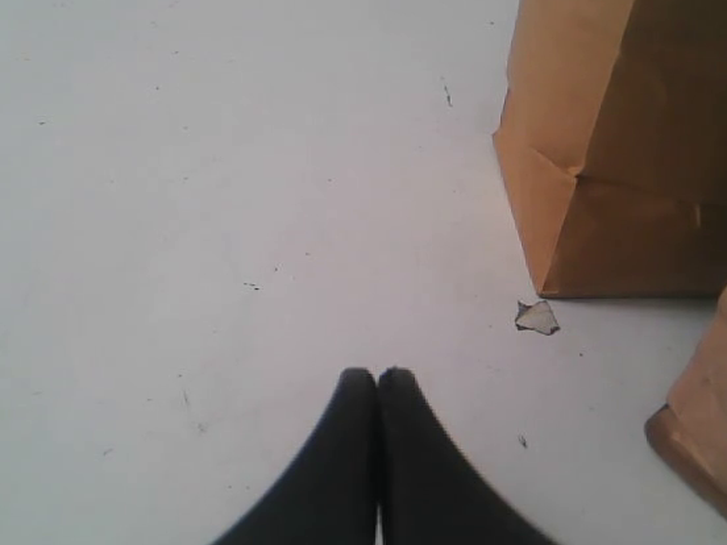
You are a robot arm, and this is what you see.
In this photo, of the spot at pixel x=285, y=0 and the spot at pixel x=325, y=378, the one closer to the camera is the spot at pixel x=325, y=378.
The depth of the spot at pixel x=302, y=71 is 48.9 centimeters.
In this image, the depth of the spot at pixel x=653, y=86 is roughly 23.9 centimeters.
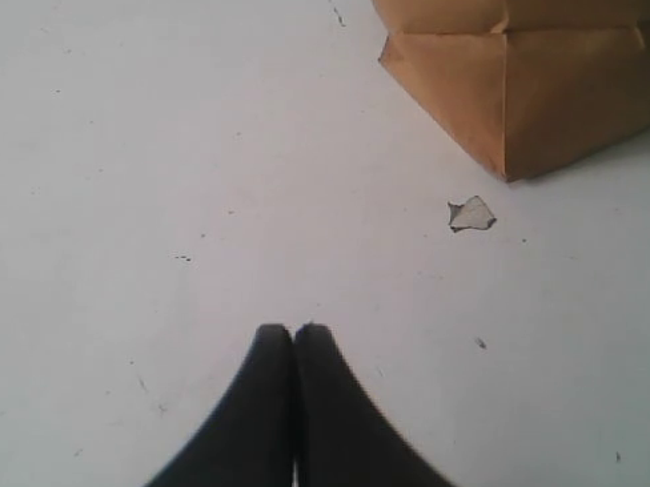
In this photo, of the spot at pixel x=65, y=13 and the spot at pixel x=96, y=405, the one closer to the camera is the spot at pixel x=96, y=405.
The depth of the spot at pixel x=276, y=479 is 7.4 centimeters.
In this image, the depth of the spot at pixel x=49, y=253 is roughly 34.0 centimeters.
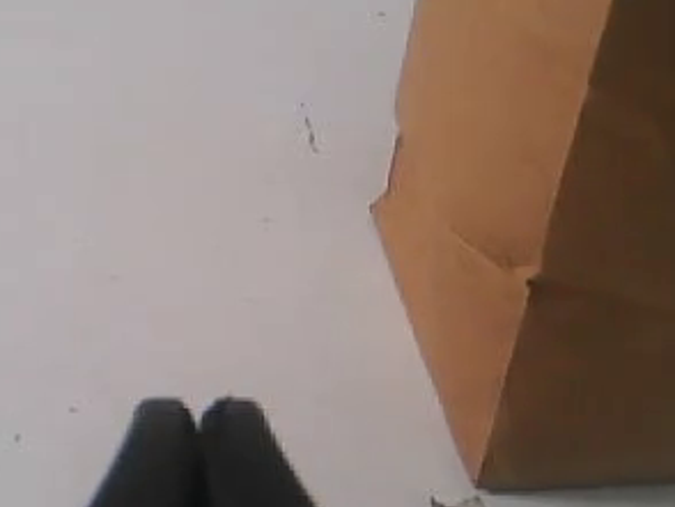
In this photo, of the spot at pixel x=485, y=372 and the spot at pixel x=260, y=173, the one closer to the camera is the spot at pixel x=485, y=372.
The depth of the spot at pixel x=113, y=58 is 52.9 centimeters.
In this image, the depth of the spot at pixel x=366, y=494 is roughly 33.4 centimeters.
